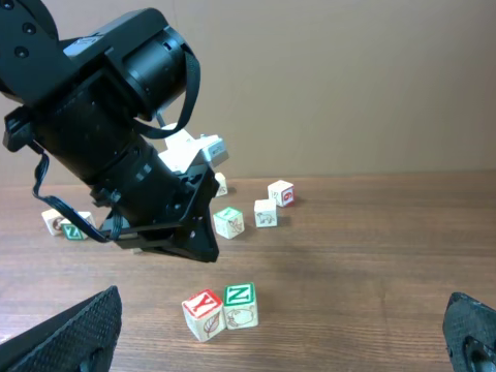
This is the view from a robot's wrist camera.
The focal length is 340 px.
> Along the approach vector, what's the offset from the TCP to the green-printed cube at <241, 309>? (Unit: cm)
16.9
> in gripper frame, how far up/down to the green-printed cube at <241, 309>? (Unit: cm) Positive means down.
16.8
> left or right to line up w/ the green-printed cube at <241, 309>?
left
